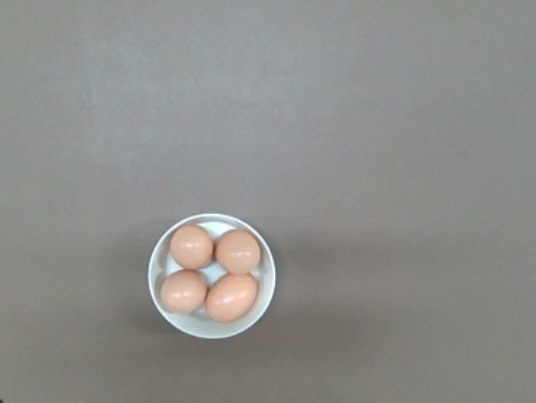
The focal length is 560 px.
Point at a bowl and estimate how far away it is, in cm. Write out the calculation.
Position in the image: (198, 326)
Edges: (149, 276), (274, 276)
Size in pixels = 274 - 149 = 125 px
Actual size ≈ 11.9 cm
Distance from the camera = focal length × actual size / size in pixels = 560 × 11.9 / 125 = 53.3 cm
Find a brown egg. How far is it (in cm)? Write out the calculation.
Position in the image: (230, 299)
Edges: (207, 298), (255, 298)
Size in pixels = 255 - 207 = 48 px
Actual size ≈ 4.6 cm
Distance from the camera = focal length × actual size / size in pixels = 560 × 4.6 / 48 = 53.7 cm
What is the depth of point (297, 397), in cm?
57.8
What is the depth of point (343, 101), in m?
0.545
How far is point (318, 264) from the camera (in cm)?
56.3
